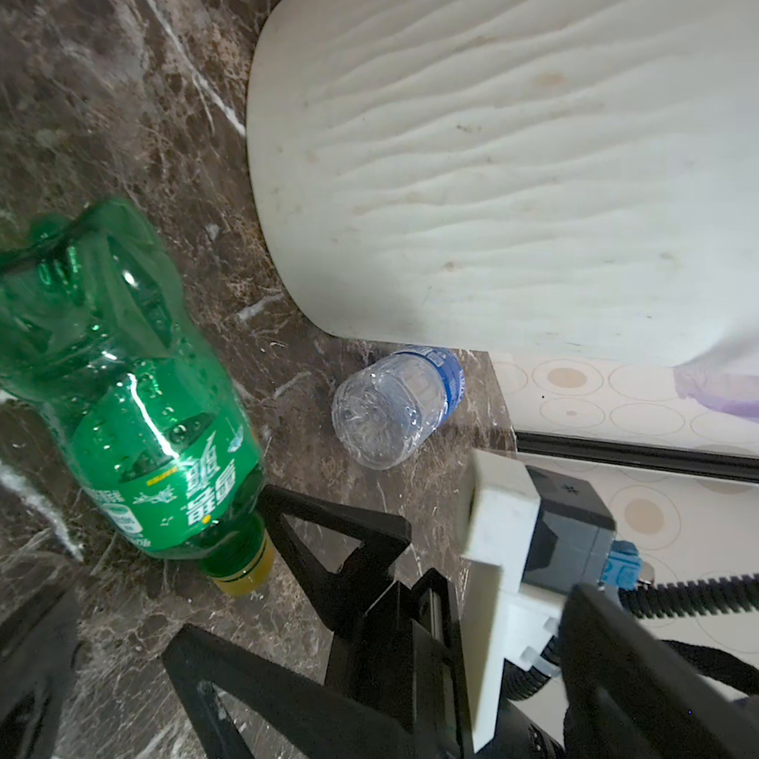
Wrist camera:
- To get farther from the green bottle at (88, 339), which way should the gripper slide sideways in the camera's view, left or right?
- Right.
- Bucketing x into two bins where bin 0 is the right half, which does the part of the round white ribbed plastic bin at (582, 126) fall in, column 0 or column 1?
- Column 0.
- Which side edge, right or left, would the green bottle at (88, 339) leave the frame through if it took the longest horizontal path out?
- Right.
